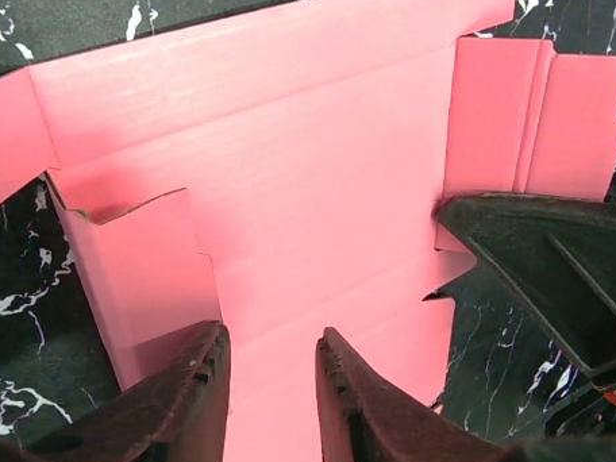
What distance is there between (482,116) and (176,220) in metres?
0.108

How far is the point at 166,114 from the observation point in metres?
0.138

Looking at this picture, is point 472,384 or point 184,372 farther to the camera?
point 472,384

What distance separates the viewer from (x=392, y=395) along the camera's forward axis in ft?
0.307

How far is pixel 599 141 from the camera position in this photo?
0.183m

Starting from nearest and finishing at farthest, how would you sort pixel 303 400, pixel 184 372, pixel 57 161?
pixel 184 372 → pixel 57 161 → pixel 303 400

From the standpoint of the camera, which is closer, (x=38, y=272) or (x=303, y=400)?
(x=38, y=272)

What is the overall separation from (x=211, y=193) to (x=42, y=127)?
0.047 m

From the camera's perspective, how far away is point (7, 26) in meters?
0.112

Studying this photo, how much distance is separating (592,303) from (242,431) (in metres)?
0.131

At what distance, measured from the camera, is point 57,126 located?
0.123m

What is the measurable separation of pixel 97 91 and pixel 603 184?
0.503 feet

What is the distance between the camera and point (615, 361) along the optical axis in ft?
0.667

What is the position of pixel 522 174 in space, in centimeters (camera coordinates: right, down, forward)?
(7.1, -1.8, 19.9)

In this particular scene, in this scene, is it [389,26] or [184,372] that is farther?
[389,26]

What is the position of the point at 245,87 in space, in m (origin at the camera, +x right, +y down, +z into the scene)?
(-0.016, -0.036, 0.148)

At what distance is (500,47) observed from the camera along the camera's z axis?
18.1 cm

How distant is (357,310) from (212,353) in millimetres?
107

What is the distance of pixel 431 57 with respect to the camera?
0.600ft

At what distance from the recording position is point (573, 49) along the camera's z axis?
235 mm

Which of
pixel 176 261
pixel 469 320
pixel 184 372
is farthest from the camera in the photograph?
pixel 469 320

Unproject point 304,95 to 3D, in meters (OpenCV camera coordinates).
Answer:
(-0.001, -0.036, 0.160)

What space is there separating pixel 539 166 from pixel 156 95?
12.6 centimetres
